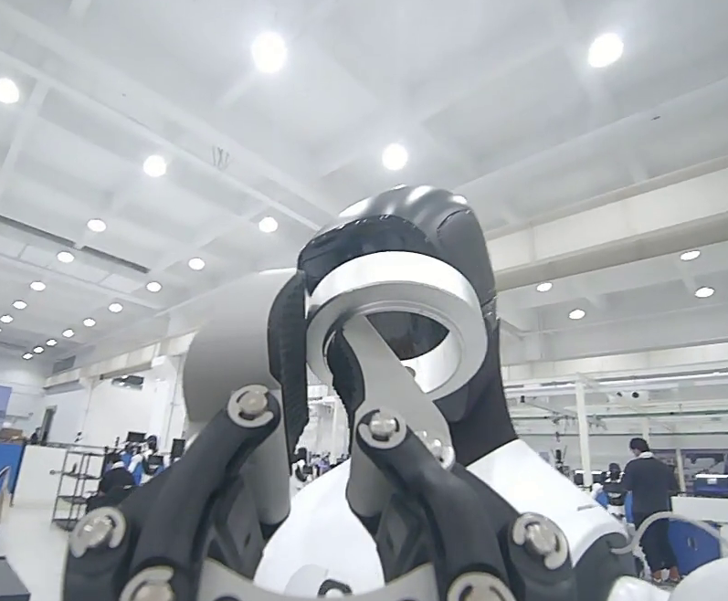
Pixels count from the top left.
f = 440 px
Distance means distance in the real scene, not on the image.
- What is the distance between the point at (685, 137) and the point at (617, 173), measured point to point?
- Looks like 0.80 meters.
- is the camera less than 13 meters away from the point at (61, 444)
- yes
- Which is nearer to us in this shot, the point at (617, 173) or the point at (463, 240)?
- That's the point at (463, 240).
- Report the depth value at the point at (264, 498).
- I'd estimate 0.09 meters.
- How far away does the point at (361, 417) sit from the point where this was shot?
- 0.09 meters.
